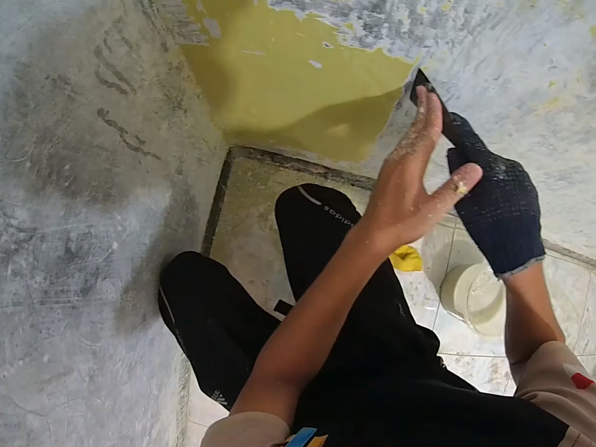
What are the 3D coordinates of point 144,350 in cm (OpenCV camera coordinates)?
(-28.7, 22.7, 47.2)

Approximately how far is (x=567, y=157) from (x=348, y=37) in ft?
1.187

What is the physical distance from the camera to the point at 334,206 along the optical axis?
532 millimetres

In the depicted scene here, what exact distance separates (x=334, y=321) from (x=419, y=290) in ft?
1.840

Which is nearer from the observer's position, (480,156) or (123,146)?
(480,156)

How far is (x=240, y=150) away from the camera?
0.806 meters

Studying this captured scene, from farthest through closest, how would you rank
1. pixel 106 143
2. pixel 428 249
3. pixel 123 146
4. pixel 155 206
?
pixel 428 249, pixel 155 206, pixel 123 146, pixel 106 143

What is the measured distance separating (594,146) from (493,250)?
24.0cm

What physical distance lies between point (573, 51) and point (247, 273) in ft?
2.721

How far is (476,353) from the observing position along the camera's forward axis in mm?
810

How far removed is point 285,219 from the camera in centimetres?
55.1

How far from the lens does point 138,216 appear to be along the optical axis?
397 mm

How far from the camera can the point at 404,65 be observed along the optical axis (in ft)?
0.953

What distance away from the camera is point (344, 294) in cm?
33.5

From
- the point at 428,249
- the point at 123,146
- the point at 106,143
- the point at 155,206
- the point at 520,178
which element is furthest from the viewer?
the point at 428,249

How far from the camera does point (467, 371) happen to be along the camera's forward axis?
0.792 meters

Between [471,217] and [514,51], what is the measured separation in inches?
6.83

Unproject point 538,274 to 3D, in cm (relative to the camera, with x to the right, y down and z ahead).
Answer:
(24.9, 5.3, 24.2)

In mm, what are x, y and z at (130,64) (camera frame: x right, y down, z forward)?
(-196, -178, 274)

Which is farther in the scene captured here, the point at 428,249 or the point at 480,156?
the point at 428,249

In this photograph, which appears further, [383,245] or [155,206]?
[155,206]

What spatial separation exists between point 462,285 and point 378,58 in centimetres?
62.7

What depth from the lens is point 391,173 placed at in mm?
303
